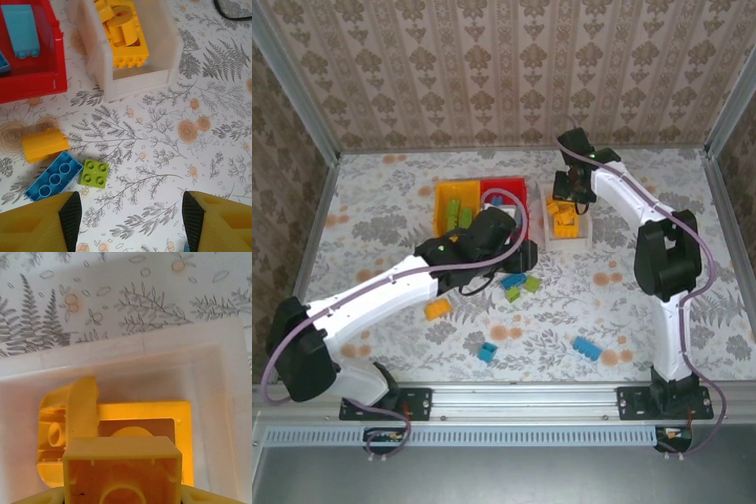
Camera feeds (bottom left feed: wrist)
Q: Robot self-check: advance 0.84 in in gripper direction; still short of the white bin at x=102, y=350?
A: yes
